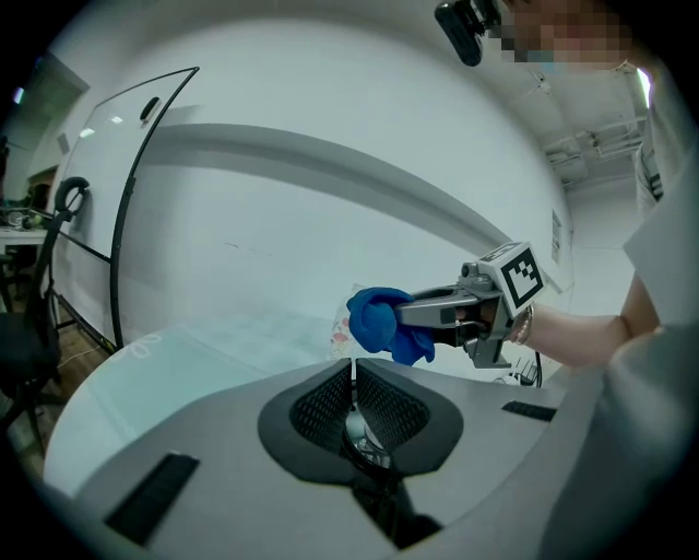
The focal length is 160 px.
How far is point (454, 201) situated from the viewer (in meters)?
0.70

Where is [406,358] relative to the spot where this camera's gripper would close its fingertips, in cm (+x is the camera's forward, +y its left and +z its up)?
(8.7, -6.5, -5.1)

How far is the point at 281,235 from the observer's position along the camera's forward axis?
690mm

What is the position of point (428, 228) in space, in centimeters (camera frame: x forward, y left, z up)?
(83.2, -42.5, 27.6)

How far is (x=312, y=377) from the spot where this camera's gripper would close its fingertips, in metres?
0.04

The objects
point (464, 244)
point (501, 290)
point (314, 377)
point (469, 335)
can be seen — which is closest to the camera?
point (314, 377)

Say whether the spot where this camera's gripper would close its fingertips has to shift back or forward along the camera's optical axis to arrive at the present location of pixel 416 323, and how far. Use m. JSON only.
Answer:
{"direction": "forward", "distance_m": 0.081}

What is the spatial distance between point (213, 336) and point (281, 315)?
1.007 feet

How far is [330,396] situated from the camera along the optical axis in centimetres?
7.8

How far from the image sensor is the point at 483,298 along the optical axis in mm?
154

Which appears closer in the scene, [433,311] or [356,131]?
[433,311]

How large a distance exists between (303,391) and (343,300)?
0.33 m

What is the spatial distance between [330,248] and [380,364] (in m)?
0.68

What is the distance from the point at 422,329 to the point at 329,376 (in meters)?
0.15

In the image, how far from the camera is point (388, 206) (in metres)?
0.77

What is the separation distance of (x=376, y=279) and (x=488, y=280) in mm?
642

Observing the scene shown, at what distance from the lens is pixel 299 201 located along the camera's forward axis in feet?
2.26

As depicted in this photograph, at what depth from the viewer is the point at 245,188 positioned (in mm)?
625

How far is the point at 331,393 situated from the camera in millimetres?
79

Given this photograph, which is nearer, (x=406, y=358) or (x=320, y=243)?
(x=406, y=358)

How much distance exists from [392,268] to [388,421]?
77.6 centimetres

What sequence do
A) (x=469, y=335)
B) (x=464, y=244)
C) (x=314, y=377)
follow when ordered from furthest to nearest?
(x=464, y=244), (x=469, y=335), (x=314, y=377)

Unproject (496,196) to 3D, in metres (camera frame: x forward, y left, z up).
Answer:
(0.749, -0.888, 0.502)

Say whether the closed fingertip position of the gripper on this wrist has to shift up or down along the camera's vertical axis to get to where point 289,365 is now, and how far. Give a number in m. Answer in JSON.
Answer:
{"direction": "down", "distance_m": 0.161}

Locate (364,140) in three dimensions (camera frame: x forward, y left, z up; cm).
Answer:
(56.2, -5.5, 56.9)

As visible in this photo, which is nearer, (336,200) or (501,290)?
(501,290)

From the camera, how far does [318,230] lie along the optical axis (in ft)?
2.37
